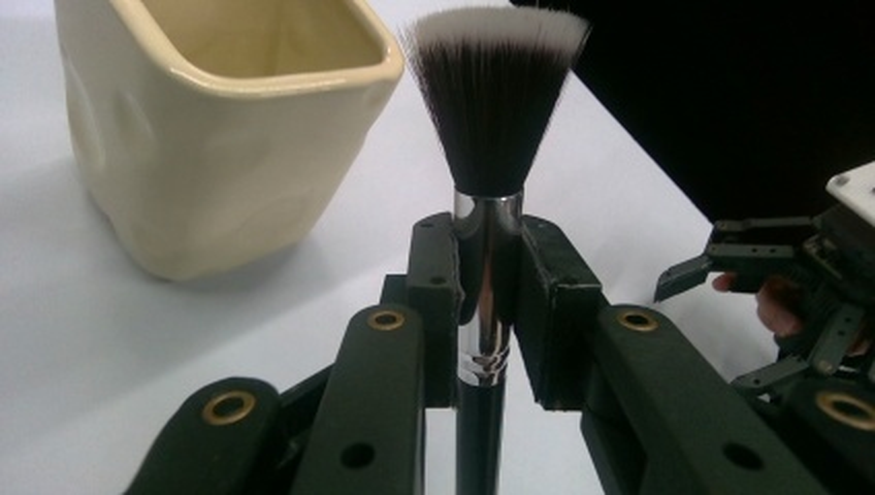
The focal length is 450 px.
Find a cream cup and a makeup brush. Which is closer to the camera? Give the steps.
Cream cup: at (217, 155), depth ≈ 12.0 cm
Makeup brush: at (488, 133), depth ≈ 8.1 cm
Comparison: 8.1 < 12.0
Answer: makeup brush
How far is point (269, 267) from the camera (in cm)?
20.7
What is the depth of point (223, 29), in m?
0.173
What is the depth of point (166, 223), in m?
0.143
